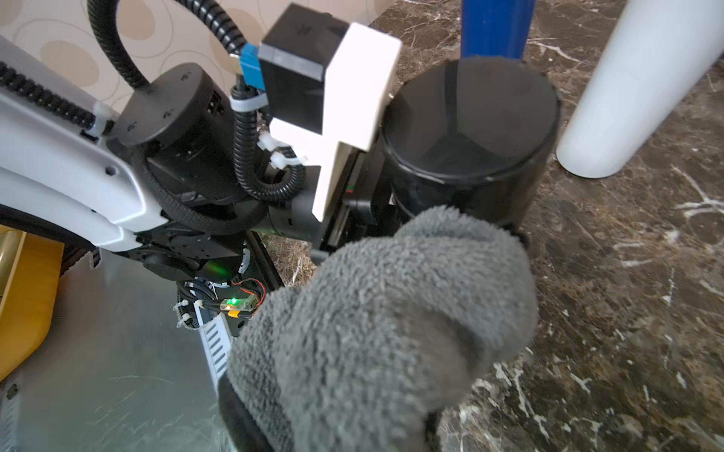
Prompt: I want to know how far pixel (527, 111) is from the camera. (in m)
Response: 0.081

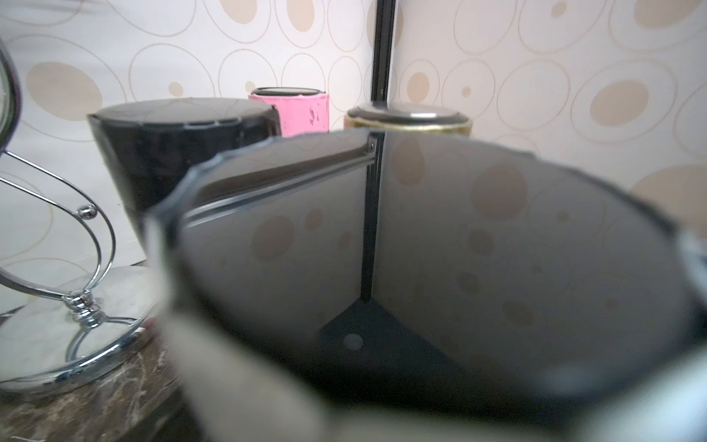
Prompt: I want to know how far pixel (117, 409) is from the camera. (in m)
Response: 0.207

